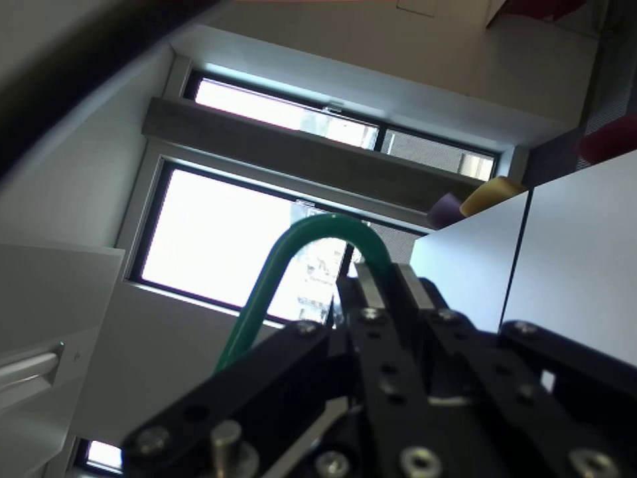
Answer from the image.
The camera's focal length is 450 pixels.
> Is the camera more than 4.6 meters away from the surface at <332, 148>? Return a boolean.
false
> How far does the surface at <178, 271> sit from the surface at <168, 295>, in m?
~0.28 meters
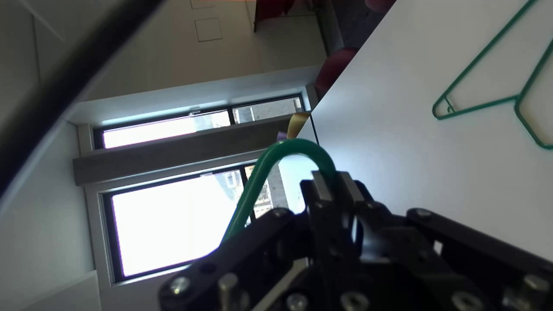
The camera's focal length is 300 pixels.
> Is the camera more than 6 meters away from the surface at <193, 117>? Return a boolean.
false
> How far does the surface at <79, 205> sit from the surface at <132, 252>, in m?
~0.77 meters
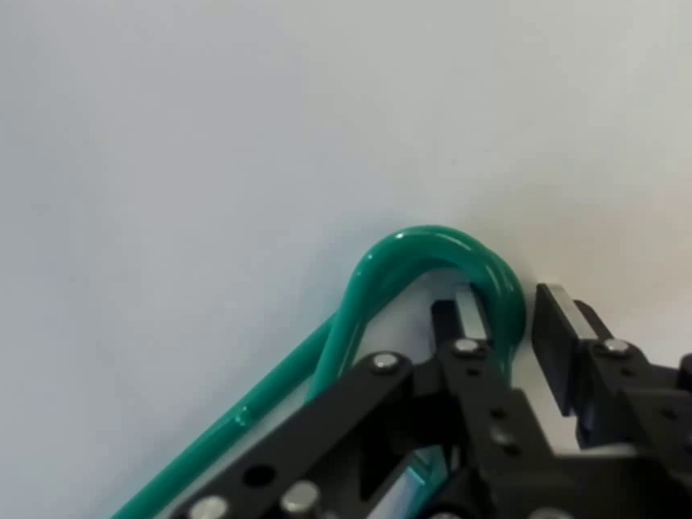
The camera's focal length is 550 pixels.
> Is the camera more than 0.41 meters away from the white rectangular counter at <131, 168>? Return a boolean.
false
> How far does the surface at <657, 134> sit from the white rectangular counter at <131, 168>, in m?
~0.16 meters
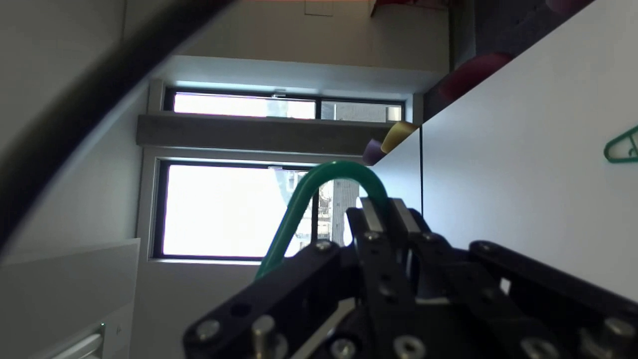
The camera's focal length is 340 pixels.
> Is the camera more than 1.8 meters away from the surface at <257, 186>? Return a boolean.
true
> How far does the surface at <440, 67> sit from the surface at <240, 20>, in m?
~1.83 meters
